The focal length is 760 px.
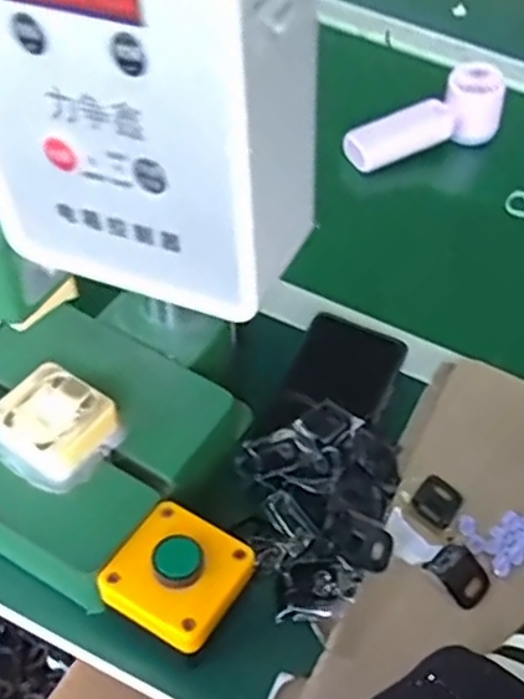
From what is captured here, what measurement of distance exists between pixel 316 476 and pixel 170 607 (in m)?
0.141

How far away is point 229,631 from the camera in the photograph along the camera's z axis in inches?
17.72

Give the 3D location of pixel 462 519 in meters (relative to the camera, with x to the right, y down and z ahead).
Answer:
(0.135, 0.115, 0.499)

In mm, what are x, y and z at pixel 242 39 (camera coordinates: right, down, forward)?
(-4, -67, 181)

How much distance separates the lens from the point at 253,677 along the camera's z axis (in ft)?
1.412

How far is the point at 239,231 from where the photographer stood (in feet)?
0.699

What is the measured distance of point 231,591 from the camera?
0.418m

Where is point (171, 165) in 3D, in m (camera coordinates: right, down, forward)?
(-0.023, -0.047, 0.211)

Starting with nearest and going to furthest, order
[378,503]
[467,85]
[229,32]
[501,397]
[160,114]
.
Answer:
[229,32] < [160,114] < [378,503] < [501,397] < [467,85]

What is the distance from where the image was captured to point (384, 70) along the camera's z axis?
0.920m

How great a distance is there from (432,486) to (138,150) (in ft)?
1.194

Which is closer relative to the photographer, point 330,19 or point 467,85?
point 467,85

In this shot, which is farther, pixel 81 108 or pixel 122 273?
pixel 122 273

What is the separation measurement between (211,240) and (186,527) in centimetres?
25.6

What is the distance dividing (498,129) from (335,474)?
0.456 m

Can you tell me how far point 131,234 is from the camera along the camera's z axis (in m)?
0.234

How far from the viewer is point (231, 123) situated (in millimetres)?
194

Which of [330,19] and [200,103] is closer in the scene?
[200,103]

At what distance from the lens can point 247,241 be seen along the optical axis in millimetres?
214

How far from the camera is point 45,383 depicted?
0.467 meters

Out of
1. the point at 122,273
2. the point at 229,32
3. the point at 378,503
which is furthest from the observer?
the point at 378,503

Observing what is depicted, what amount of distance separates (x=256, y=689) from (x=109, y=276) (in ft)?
0.939

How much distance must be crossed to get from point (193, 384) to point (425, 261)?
0.438 meters
